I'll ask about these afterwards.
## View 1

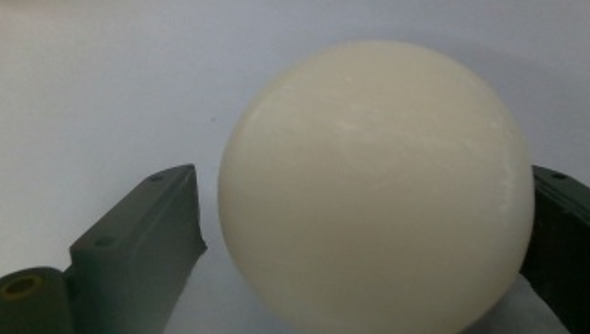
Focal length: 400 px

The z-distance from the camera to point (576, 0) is 4.3 inches.
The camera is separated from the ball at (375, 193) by 2.7 inches.
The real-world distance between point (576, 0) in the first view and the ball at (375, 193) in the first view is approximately 3.7 inches.
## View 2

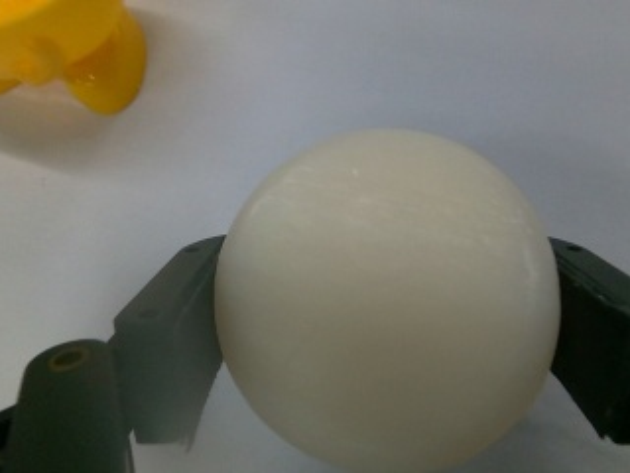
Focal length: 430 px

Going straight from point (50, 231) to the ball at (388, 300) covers 6.4 inches.
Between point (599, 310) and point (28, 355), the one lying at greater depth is point (28, 355).
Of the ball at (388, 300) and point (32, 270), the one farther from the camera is point (32, 270).
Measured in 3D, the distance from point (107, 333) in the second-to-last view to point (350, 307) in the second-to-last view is 1.6 inches.
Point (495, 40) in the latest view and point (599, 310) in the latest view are 4.7 inches apart.
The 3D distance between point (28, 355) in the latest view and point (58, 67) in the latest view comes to 4.2 inches.
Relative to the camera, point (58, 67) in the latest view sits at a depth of 5.5 inches.
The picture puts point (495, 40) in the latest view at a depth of 6.0 inches.
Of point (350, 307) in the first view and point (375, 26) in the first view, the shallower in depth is point (350, 307) in the first view.
